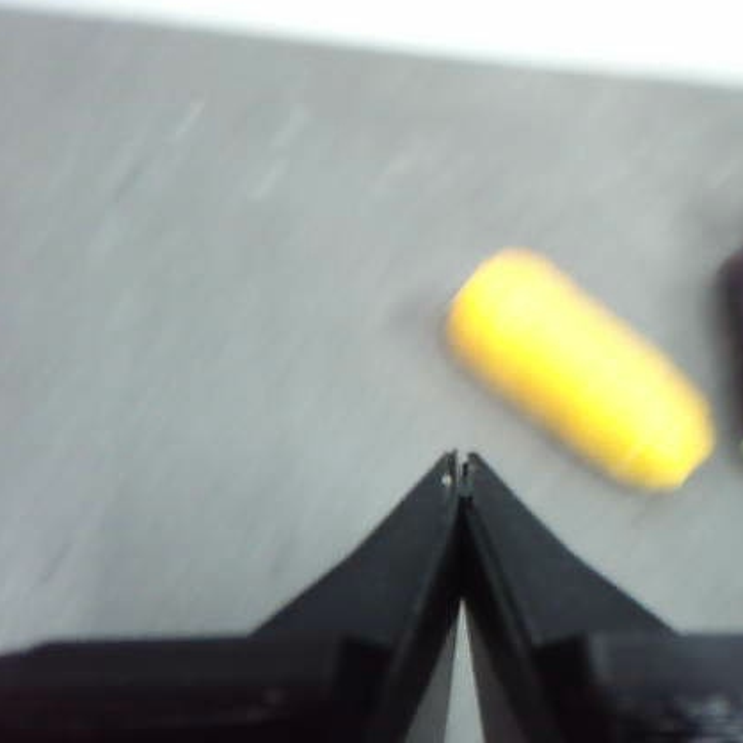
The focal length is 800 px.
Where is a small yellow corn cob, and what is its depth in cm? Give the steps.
Location: (580, 367)
Edge pixels: (466, 282), (697, 466)
Span in the image = sqrt((697 - 466)^2 + (466 - 282)^2) = 295 px
Real span ≈ 12.9 cm
Depth = focal length * real span / span in the image = 800 * 12.9 / 295 = 35.0 cm
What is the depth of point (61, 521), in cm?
27.3
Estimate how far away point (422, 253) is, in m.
0.449
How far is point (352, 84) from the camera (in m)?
0.613
